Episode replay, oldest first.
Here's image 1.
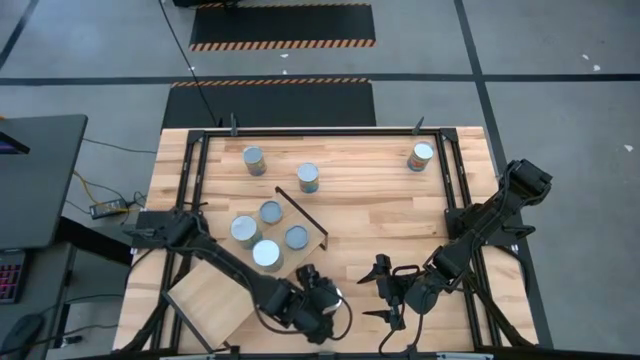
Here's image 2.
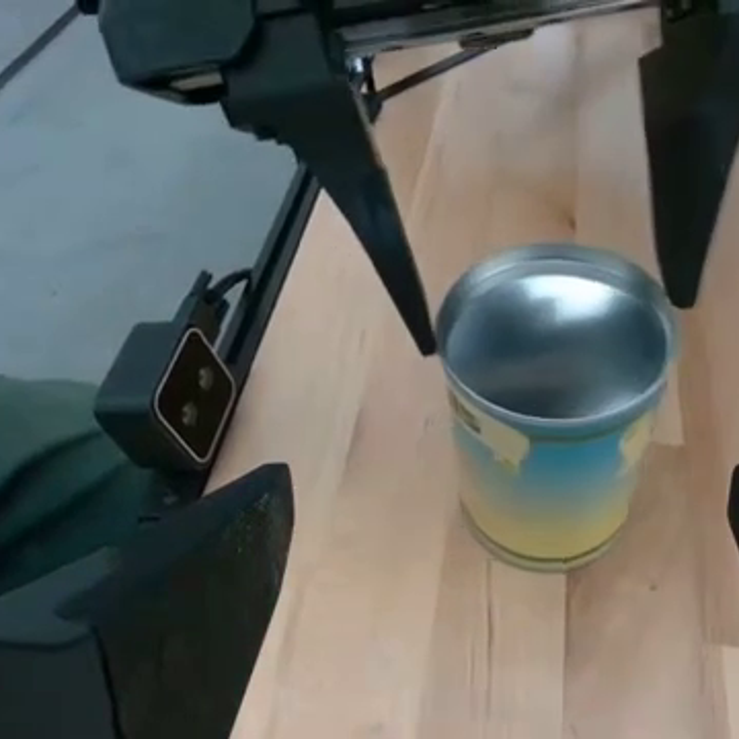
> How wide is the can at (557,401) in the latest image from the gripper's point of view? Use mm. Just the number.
56
